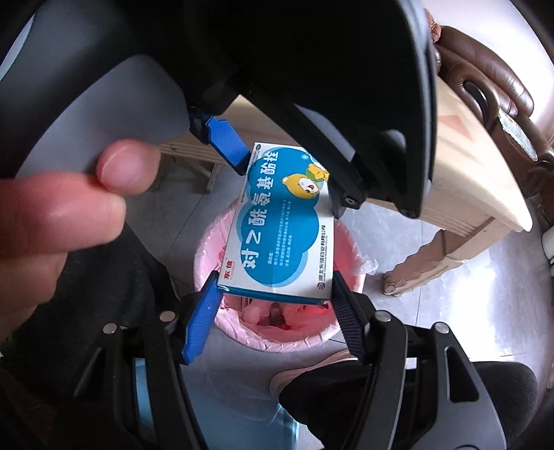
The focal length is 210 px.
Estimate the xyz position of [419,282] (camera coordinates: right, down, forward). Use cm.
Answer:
(35.1, 14.8, 42.8)

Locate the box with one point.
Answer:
(282, 228)

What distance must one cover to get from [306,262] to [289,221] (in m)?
0.026

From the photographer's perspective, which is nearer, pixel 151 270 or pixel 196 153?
pixel 196 153

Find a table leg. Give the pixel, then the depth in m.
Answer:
[426, 267], 0.370 m

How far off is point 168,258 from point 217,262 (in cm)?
32.1

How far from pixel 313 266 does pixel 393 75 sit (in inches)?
3.85

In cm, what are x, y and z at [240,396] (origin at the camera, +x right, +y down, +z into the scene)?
(-9.4, 43.5, 39.8)

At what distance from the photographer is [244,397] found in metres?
0.397

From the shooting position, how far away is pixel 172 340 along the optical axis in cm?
6.8

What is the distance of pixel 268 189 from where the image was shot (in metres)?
0.132

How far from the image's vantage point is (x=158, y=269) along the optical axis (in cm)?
36.8

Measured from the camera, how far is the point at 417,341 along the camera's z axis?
0.211 feet

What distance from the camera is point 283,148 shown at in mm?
150

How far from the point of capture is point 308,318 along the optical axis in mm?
413

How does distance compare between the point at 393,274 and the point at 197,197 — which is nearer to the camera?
the point at 393,274

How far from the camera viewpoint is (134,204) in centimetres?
67.3

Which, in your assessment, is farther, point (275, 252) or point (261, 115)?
point (261, 115)

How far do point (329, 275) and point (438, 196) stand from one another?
0.203 meters
